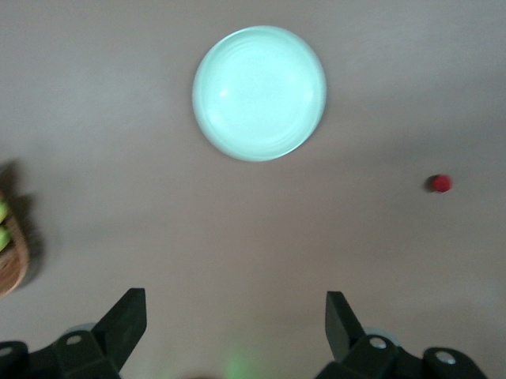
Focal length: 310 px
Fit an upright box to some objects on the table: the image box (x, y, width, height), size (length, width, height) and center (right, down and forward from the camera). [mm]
light turquoise plate: [193, 26, 133, 135], [201, 197, 24], [11, -148, 491] mm
small red ball: [431, 174, 21, 19], [32, 28, 21], [334, -11, 541] mm

